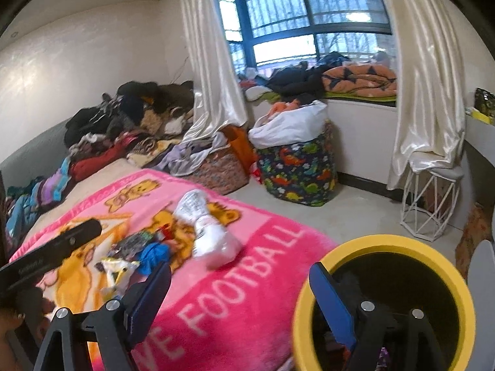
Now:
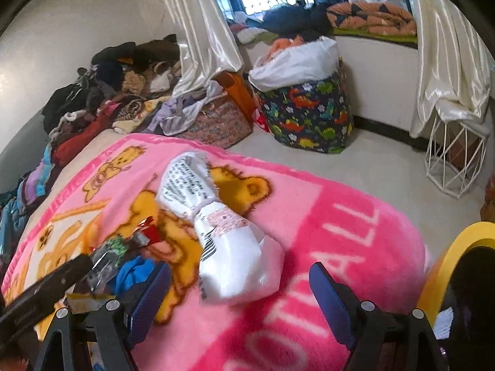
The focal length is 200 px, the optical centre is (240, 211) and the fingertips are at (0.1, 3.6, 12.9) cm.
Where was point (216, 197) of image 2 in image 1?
[208, 213]
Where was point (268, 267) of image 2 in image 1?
[228, 244]
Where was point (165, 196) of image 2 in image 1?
[181, 210]
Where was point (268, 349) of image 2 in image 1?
[224, 289]
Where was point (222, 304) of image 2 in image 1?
[203, 265]
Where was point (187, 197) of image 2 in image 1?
[193, 211]
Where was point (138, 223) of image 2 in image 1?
[157, 227]
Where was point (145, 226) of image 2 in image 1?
[163, 228]
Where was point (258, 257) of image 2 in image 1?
[224, 237]
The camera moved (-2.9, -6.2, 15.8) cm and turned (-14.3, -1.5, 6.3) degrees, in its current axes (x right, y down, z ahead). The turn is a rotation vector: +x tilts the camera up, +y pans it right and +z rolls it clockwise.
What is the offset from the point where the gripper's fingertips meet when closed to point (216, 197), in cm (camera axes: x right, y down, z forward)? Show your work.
Match in image 1: (208, 213)
Lens distortion: small
Without the rotation = (208, 213) rotated by (14.3, 1.5, -6.3) degrees = (210, 166)
Disparity in y = 166 - 197 = -31 px
Pixels from centre = 166 - 211 = -45 px
Depth = (focal length * move down - pixels from centre * move ahead) / disparity = (200 * (-6.2) - (-45) * 15.8) / (-31) = (-1240 - (-711)) / (-31) = -529 / (-31) = 17.1 cm
Right of the camera = (x - centre x) * depth / focal length = (216 - 240) * 17.1 / 200 = -2.1 cm
Down from the camera = (y - centre y) * depth / focal length = (197 - 211) * 17.1 / 200 = -1.2 cm
Offset = (right, down, depth) - fingertips = (-2.1, -1.2, 17.1) - (0.1, 3.6, 12.9) = (-2.2, -4.8, 4.2) cm
Between the fingers? no
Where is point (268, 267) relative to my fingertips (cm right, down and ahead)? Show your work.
Match in image 1: (228, 244)
Lens distortion: small
Without the rotation = (228, 244) rotated by (14.3, 1.5, -6.3) degrees = (234, 195)
Disparity in y = 195 - 267 = -72 px
Pixels from centre = 195 - 211 = -16 px
Depth = (focal length * move down - pixels from centre * move ahead) / disparity = (200 * (-6.2) - (-16) * 15.8) / (-72) = (-1240 - (-252.8)) / (-72) = -987.2 / (-72) = 13.7 cm
Right of the camera = (x - centre x) * depth / focal length = (268 - 240) * 13.7 / 200 = 1.9 cm
Down from the camera = (y - centre y) * depth / focal length = (267 - 211) * 13.7 / 200 = 3.8 cm
Offset = (right, down, depth) - fingertips = (1.9, 3.8, 13.7) - (0.1, 3.6, 12.9) = (1.8, 0.2, 0.8) cm
Between the fingers? maybe
